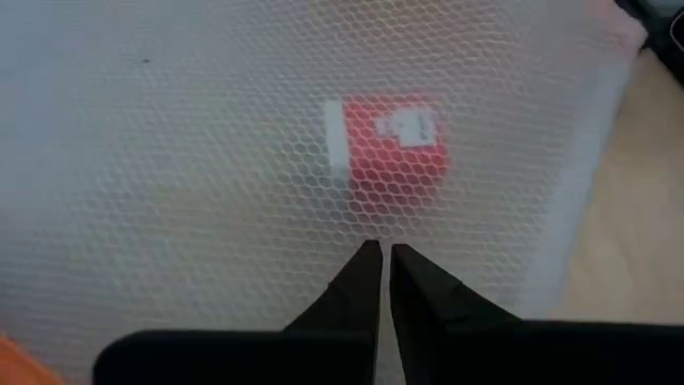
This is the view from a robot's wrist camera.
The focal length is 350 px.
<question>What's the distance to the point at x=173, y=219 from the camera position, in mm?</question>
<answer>113 mm</answer>
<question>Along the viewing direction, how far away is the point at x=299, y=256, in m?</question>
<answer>0.113 m</answer>
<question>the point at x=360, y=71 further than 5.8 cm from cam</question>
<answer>Yes</answer>
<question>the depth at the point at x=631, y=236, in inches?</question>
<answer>5.6 in</answer>
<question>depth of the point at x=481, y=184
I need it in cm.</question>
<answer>12.0 cm</answer>
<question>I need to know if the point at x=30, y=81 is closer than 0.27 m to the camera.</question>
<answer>Yes</answer>
